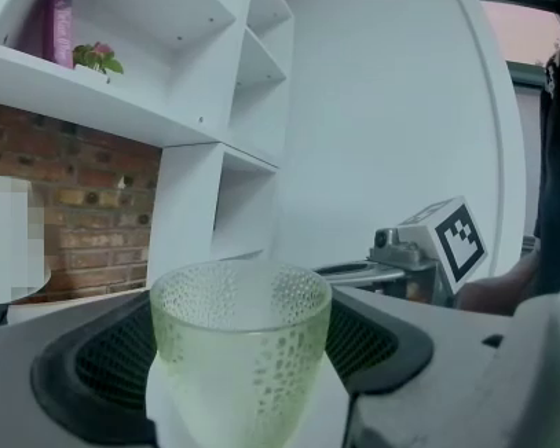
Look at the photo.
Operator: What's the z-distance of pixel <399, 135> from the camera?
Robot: 0.631m
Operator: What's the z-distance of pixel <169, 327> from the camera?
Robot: 0.061m
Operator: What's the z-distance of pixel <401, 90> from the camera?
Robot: 0.612m
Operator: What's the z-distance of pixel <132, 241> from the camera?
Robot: 0.531m
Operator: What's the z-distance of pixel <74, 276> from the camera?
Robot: 0.383m
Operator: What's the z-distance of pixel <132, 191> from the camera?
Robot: 0.500m
